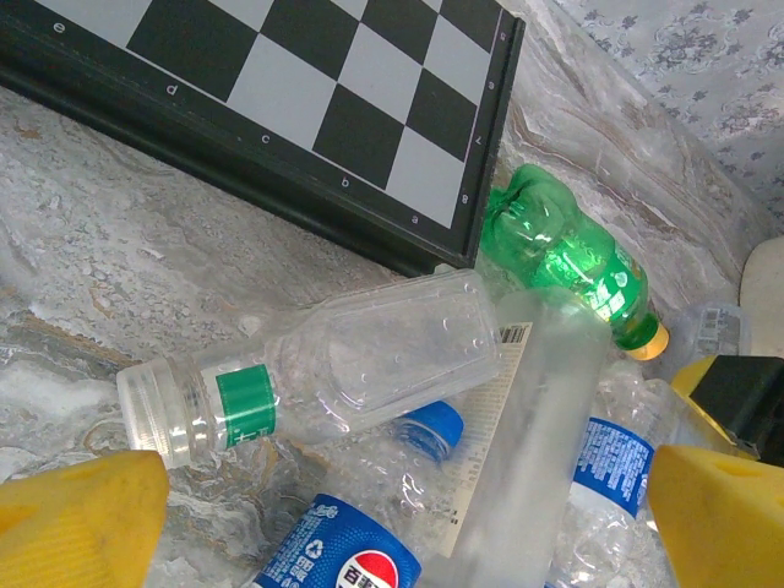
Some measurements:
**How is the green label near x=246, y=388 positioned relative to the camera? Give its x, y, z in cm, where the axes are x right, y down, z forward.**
-5.6, 3.5, 17.7

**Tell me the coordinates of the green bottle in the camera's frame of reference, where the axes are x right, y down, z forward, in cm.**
8.1, -3.2, 27.4

